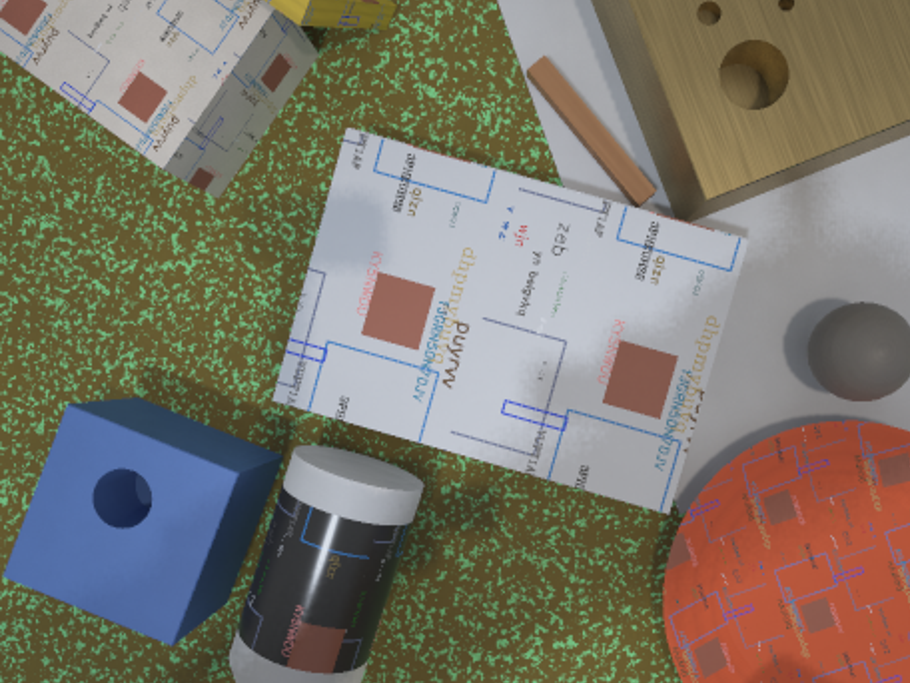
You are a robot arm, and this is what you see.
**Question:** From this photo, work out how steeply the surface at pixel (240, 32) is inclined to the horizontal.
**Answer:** 1°.

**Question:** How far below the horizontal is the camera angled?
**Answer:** 84°.

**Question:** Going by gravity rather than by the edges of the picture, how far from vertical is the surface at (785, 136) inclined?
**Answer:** 90°.

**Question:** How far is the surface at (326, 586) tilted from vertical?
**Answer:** 77°.

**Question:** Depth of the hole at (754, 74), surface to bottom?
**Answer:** 2.3 cm.

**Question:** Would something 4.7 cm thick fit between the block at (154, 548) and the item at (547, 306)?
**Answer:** No.

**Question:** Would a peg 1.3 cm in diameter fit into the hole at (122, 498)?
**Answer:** Yes.

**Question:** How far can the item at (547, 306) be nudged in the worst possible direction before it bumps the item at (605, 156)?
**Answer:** 0.5 cm.

